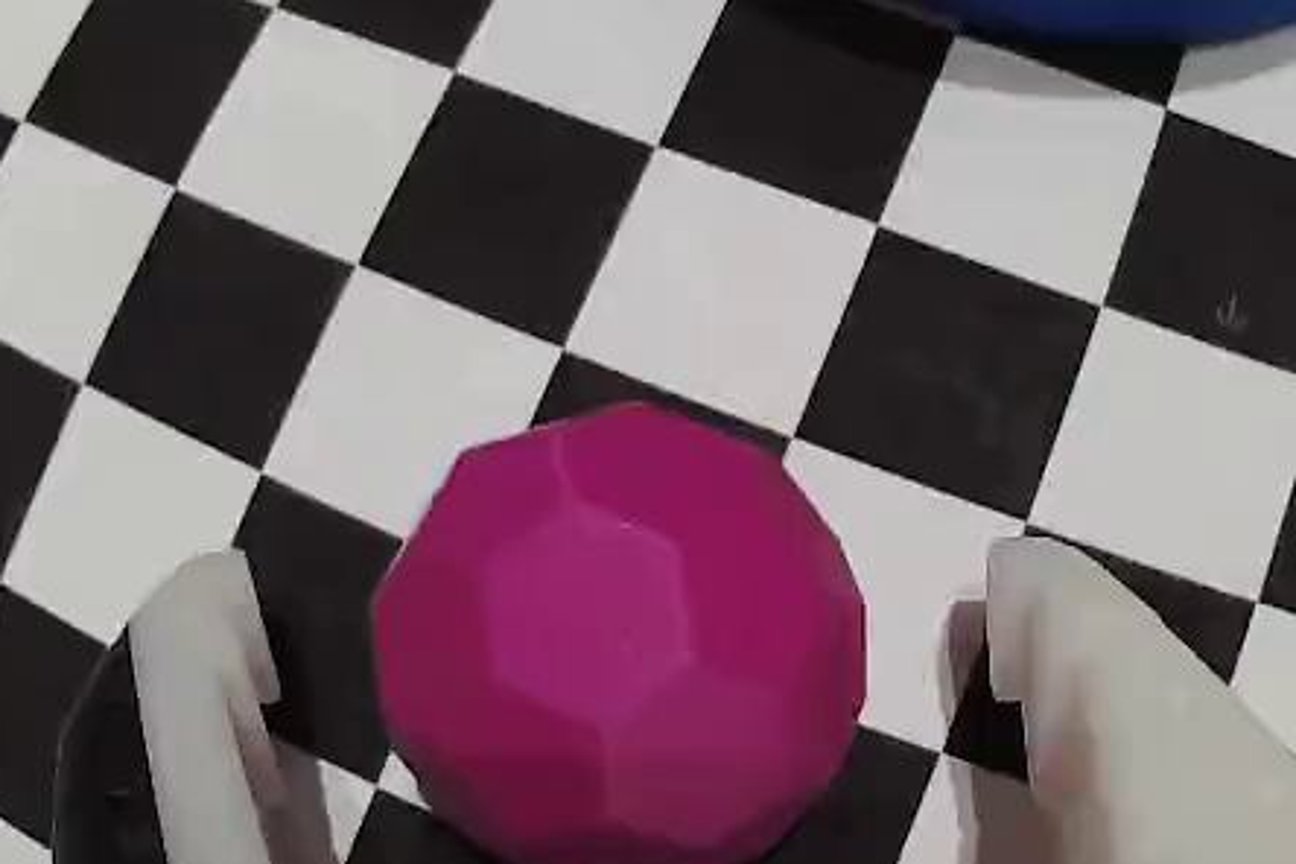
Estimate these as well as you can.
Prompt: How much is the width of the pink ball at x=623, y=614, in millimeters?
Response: Roughly 31 mm.

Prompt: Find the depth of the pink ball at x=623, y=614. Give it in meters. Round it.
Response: Around 0.09 m.

